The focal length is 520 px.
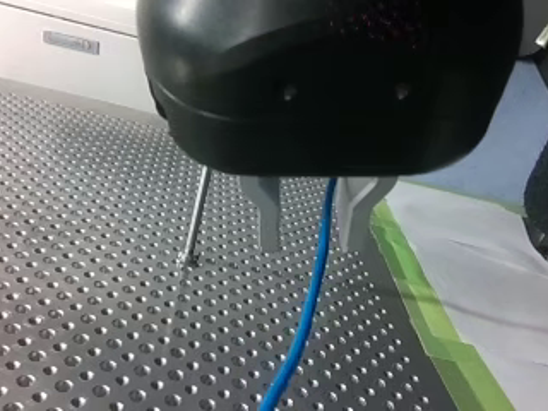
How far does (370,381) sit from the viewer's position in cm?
35.6

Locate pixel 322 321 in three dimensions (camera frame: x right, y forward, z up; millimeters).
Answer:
(38, 408, -91)

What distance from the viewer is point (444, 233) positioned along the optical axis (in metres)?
0.675

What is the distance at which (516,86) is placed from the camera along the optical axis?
1176 millimetres

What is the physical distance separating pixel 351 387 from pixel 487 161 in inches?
31.48

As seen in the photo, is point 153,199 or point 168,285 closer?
point 168,285

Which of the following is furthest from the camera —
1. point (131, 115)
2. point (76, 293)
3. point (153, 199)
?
point (131, 115)

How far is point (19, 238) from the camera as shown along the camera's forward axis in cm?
39.7

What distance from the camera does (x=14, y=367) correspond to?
0.291 m

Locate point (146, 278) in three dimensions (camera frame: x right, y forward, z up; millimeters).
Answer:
(-97, 395, -56)

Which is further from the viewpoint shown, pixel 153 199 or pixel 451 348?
pixel 153 199

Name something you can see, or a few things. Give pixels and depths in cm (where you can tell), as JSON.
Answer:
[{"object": "thin post", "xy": [196, 213], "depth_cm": 41.9}, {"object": "tabletop", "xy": [29, 257], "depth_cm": 38.0}, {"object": "cable", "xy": [312, 290]}]

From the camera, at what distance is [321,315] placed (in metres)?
0.420

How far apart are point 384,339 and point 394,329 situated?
0.021 m

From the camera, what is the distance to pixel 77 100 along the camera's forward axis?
2.440ft

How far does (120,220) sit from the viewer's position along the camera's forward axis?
0.467m

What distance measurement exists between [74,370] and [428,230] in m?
0.490

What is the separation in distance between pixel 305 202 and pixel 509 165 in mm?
582
